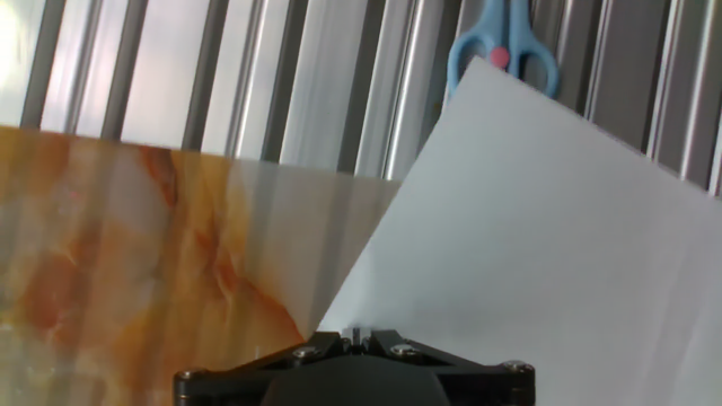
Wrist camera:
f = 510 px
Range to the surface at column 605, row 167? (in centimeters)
25.5 centimeters

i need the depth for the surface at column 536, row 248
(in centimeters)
25.3 centimeters

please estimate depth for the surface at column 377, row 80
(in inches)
10.6 inches

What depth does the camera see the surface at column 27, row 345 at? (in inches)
9.9 inches

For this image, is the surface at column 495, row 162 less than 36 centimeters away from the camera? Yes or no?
yes

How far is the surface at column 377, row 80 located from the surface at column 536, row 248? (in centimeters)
11.8 centimeters

